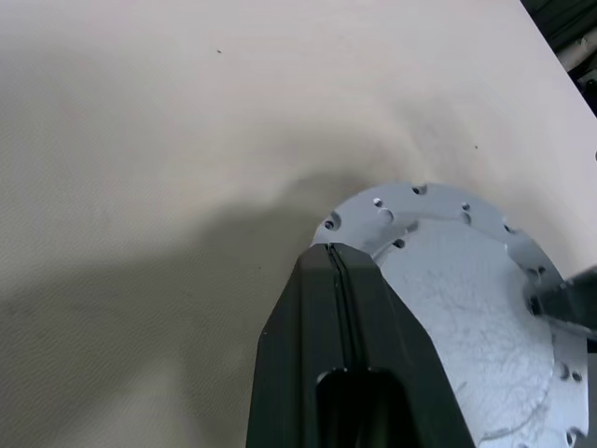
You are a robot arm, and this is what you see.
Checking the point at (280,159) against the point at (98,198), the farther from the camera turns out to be the point at (280,159).
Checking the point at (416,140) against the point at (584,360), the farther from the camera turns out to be the point at (416,140).
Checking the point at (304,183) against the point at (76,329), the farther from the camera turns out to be the point at (304,183).
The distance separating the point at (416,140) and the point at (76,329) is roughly 18 cm.
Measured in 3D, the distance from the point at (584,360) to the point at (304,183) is 11 cm.
